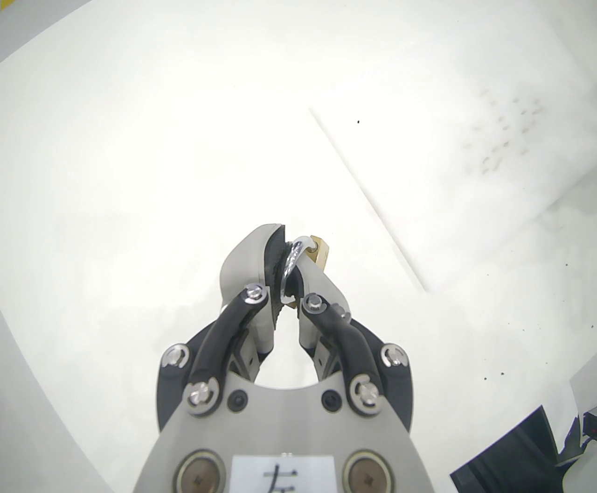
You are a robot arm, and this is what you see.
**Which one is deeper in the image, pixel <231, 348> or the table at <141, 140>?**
table at <141, 140>

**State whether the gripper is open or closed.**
Closed on an object

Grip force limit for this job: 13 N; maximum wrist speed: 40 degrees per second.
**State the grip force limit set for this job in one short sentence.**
The grip force limit is 13 N.

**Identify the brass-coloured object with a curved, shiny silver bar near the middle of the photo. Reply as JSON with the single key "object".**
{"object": "padlock"}

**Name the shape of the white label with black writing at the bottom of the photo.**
Rectangular

